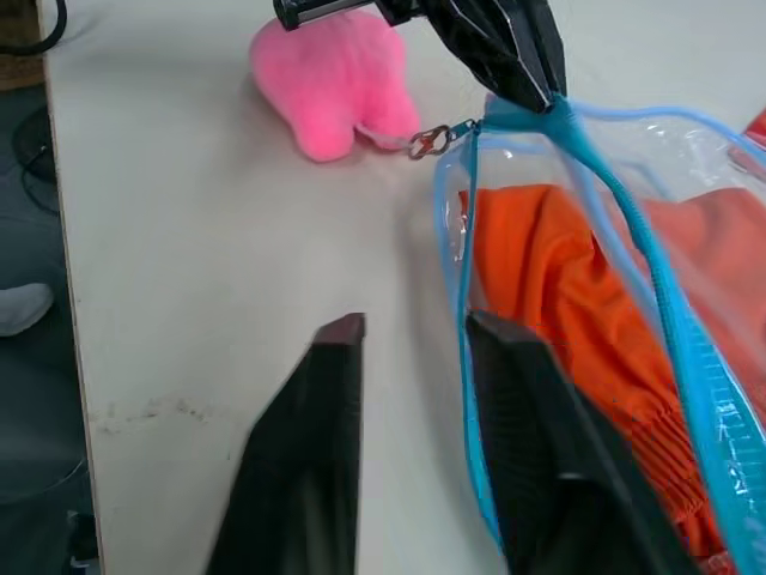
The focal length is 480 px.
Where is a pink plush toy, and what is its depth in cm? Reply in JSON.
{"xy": [336, 78], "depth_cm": 24.4}
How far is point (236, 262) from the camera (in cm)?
21.7
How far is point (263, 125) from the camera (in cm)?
28.3
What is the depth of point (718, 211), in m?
0.24
